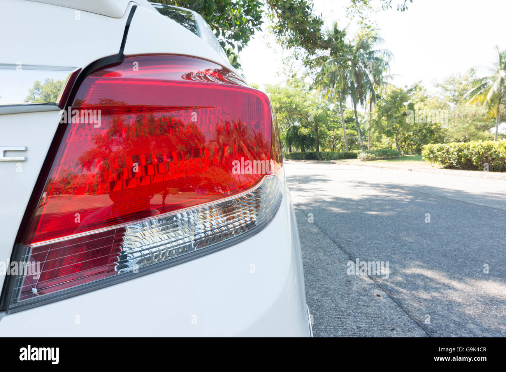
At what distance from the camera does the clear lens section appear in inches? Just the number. 18.1
